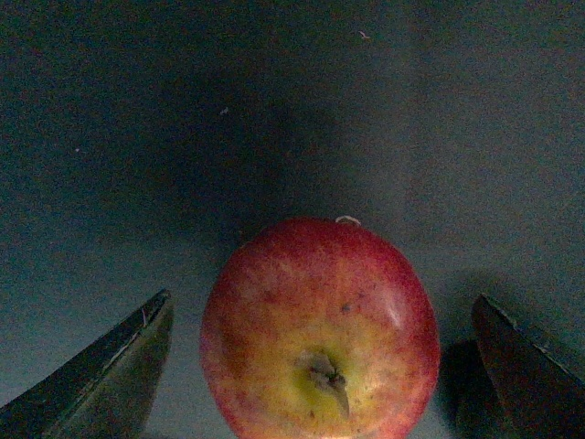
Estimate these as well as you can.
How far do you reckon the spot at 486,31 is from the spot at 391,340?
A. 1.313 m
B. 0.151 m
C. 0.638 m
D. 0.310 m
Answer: B. 0.151 m
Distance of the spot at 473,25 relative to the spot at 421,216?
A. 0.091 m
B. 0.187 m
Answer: A. 0.091 m
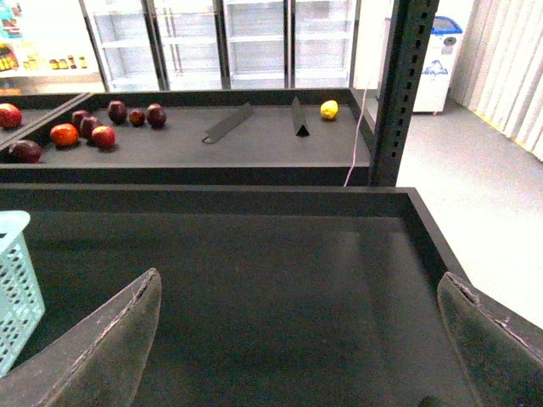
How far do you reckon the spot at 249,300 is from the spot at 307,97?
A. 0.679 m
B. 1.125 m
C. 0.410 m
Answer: B. 1.125 m
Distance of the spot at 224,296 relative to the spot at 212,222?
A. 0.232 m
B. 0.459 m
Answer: A. 0.232 m
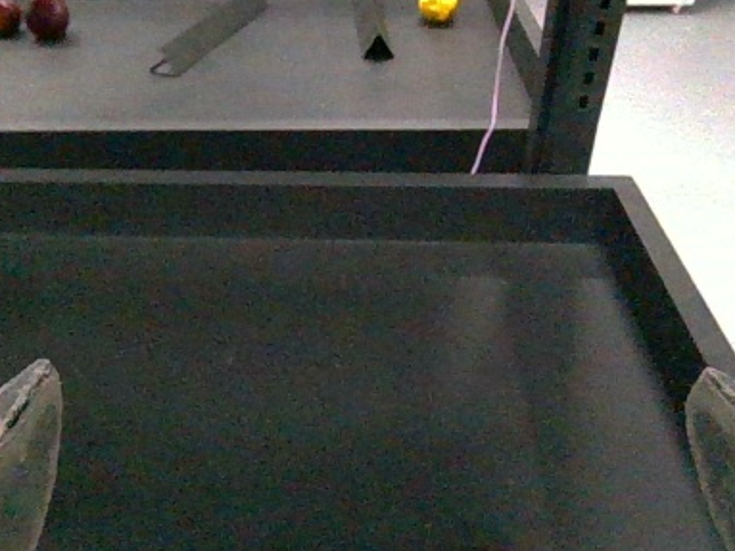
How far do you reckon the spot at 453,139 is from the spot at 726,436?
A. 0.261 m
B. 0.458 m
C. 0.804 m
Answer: C. 0.804 m
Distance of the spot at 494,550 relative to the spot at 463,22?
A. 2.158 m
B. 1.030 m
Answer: B. 1.030 m
